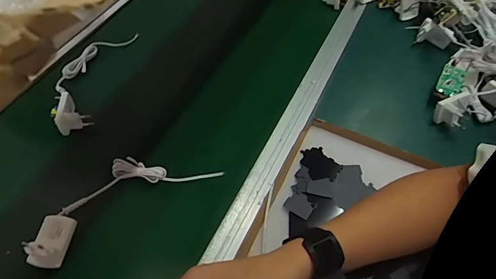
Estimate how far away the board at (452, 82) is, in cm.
59.6
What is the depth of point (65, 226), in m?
0.457
